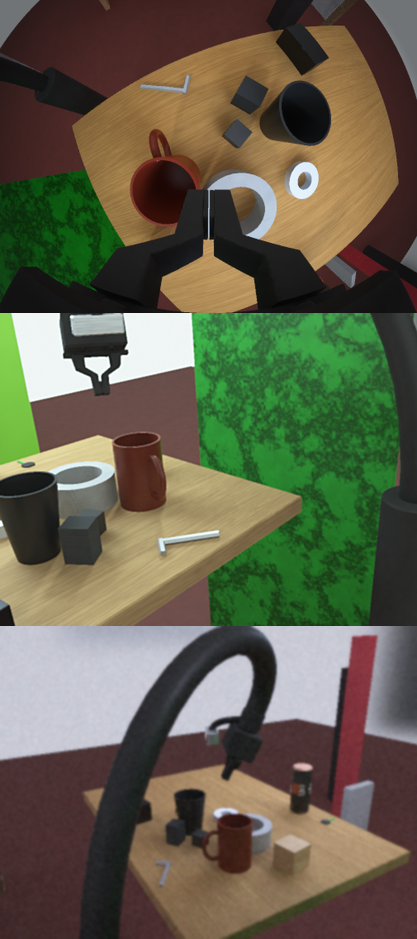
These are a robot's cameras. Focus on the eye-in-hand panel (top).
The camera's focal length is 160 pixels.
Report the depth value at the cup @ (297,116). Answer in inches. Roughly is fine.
Approx. 9 in.
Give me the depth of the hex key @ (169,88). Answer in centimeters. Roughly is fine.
Approx. 25 cm.
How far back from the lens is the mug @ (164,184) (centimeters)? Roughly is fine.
Approx. 26 cm.
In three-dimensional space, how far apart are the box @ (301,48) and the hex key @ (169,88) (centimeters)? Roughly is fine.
Approx. 24 cm.
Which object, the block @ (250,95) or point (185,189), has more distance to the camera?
Point (185,189).
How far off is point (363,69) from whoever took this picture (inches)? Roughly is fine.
Approx. 11 in.
